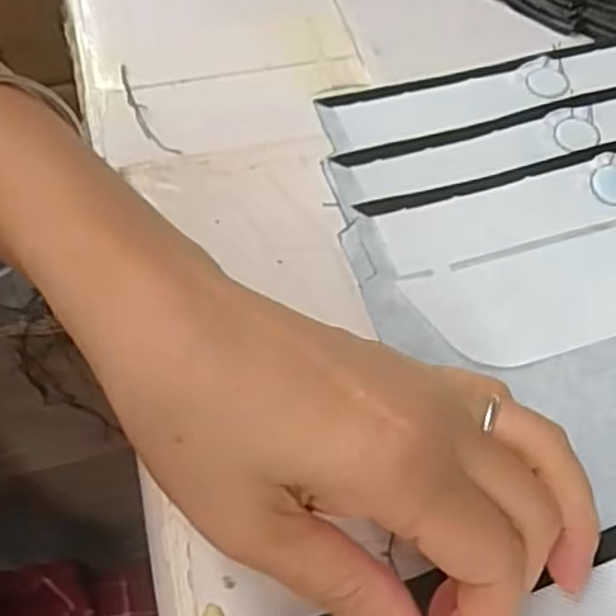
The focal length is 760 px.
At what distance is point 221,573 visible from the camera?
25.1cm

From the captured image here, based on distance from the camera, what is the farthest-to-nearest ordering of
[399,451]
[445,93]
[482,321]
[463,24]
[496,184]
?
[463,24] → [445,93] → [496,184] → [482,321] → [399,451]

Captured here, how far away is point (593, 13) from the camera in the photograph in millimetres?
439

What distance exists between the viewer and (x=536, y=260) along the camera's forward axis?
312 millimetres

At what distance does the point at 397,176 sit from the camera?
1.141 ft

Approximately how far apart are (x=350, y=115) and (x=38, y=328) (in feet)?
0.614

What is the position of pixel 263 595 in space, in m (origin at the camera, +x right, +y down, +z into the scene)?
(-0.014, 0.093, 0.245)

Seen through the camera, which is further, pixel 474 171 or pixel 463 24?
pixel 463 24

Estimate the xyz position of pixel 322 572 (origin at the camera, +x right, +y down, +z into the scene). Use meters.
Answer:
(0.004, 0.068, 0.193)

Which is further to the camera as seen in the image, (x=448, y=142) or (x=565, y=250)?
(x=448, y=142)

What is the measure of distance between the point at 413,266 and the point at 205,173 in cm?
10.6

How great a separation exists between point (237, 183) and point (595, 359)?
6.90 inches

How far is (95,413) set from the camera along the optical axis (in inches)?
18.24

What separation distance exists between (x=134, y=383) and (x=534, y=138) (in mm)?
242

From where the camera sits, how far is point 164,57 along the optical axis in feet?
1.506

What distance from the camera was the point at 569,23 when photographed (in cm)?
44.9

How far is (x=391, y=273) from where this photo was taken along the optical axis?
1.025 ft

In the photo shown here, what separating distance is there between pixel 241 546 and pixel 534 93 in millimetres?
285

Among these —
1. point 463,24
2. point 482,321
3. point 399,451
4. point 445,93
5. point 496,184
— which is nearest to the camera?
point 399,451

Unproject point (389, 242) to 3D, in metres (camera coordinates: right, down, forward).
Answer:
(0.036, -0.027, 0.324)

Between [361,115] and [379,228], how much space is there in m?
0.078

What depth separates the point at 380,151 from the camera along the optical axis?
1.179 ft
